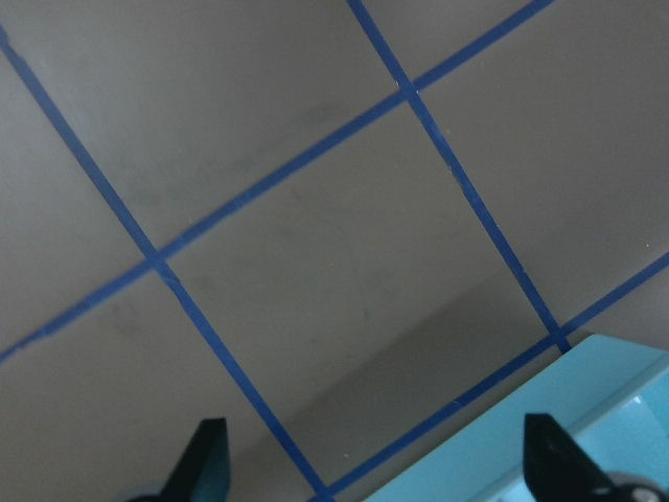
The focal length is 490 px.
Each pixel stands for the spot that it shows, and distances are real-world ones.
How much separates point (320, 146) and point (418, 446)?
26.3 centimetres

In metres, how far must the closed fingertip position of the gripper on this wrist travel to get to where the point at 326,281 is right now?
0.241

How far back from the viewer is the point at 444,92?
1.282 feet

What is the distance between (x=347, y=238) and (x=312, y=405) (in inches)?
5.59

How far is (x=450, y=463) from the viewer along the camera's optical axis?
0.351 m

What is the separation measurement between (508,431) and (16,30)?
0.465 meters

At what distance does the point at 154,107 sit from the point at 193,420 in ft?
0.831

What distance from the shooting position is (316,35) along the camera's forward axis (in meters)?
0.379

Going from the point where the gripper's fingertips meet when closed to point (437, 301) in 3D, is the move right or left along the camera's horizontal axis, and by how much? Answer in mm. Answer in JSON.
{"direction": "right", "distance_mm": 72}

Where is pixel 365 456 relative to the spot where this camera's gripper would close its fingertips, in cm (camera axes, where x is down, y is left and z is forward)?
(11.7, -1.3, 25.2)

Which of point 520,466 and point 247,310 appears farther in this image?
point 247,310

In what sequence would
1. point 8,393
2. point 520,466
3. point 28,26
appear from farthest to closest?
point 8,393 → point 28,26 → point 520,466

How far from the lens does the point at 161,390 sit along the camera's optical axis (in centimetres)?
39.6

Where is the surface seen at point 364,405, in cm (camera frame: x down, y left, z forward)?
(13.0, -2.3, 40.9)

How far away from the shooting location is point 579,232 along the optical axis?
1.344 ft

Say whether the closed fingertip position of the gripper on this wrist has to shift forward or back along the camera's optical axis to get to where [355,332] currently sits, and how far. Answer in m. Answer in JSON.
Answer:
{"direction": "forward", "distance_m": 0.243}

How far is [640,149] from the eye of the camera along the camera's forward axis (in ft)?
1.335

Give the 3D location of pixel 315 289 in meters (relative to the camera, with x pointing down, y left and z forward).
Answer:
(0.031, 0.018, 0.398)

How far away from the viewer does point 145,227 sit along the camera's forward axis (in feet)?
1.257

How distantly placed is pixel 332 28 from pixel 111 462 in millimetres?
393

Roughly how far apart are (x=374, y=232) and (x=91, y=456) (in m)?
0.295

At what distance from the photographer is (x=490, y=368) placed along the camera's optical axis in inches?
16.30

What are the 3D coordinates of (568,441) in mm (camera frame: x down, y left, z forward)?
(49, -59, 125)

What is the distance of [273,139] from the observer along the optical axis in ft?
1.261

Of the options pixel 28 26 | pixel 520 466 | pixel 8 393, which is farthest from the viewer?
pixel 8 393

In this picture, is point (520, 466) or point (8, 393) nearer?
point (520, 466)
